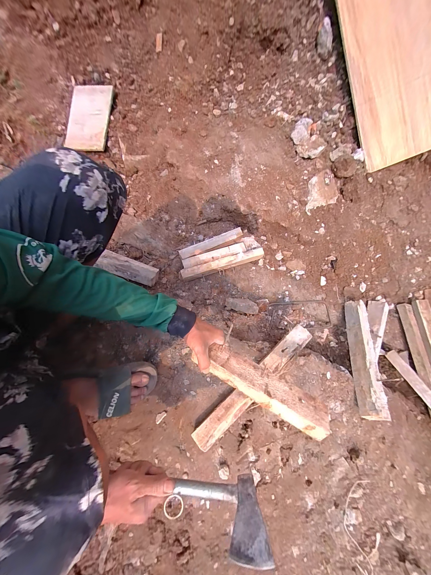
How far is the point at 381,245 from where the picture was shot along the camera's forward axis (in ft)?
2.464

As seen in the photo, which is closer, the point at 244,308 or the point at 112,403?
the point at 112,403

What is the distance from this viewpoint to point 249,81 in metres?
0.838

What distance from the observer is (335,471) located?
49.6cm

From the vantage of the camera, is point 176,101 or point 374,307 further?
point 176,101

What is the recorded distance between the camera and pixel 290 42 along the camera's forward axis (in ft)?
2.542

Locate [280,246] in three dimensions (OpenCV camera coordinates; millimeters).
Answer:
(278, -174, 802)

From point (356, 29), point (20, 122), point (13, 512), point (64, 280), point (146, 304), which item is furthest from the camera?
point (20, 122)

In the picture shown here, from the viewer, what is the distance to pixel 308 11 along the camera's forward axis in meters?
0.729

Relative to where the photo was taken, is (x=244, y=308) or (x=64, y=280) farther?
(x=244, y=308)

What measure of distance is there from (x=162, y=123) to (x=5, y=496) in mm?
1109

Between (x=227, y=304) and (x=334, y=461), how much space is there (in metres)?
0.523

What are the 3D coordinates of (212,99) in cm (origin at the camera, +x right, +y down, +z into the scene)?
(-1.2, -80.7, 80.7)

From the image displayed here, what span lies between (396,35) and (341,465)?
141.3 cm

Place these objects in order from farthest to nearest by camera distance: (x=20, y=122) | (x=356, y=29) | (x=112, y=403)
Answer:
1. (x=20, y=122)
2. (x=356, y=29)
3. (x=112, y=403)

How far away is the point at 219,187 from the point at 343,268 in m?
0.606

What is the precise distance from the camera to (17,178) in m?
0.259

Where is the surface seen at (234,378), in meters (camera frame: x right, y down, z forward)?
(0.036, 0.177, 0.365)

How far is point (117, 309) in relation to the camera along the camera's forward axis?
32.9cm

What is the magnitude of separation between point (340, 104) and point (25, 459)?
1290 millimetres

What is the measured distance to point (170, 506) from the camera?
1.479 ft

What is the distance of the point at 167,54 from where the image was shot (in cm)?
82.2

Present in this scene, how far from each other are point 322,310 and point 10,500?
0.857 m
